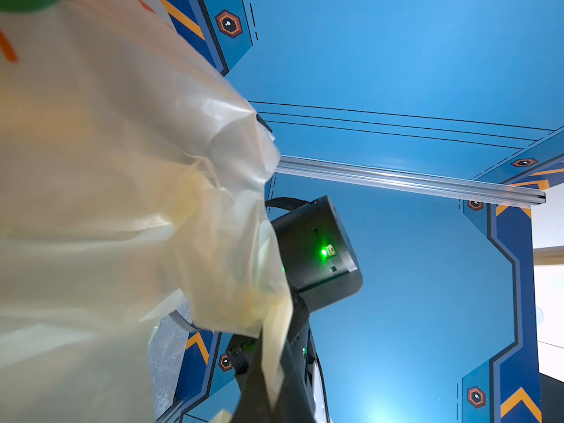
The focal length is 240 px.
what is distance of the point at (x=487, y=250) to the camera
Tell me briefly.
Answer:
Roughly 72.6 cm.
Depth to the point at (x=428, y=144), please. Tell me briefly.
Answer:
Maybe 60.7 cm.
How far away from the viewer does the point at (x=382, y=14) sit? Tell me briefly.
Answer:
Maybe 33.9 cm.
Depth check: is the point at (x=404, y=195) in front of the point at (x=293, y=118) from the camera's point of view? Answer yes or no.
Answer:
No.
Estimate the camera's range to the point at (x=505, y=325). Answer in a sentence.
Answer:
The depth is 68.0 cm.
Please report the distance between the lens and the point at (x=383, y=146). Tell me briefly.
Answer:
Around 65.2 cm.
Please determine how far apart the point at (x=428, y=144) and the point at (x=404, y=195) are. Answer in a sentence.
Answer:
That's roughly 20.6 cm.
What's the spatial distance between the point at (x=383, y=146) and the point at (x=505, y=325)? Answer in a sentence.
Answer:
My estimate is 56.7 cm.
